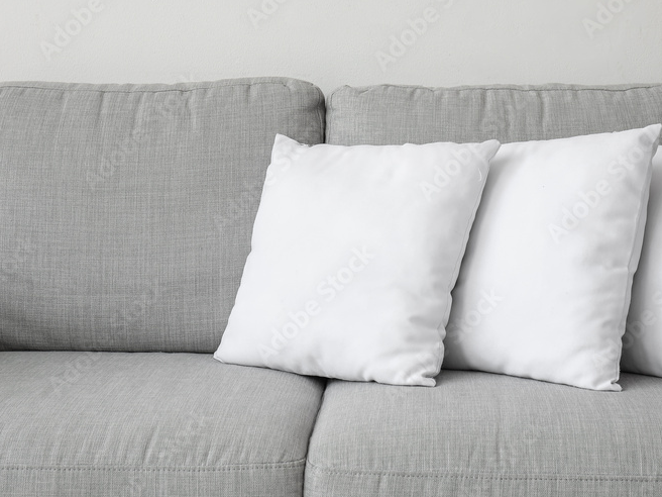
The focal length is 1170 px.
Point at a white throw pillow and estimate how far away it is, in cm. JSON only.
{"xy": [355, 260], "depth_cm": 188.0}
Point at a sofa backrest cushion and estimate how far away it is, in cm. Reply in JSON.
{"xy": [102, 209], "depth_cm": 206.9}
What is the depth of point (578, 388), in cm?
179.8
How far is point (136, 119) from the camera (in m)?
2.123
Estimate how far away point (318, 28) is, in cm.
237.7
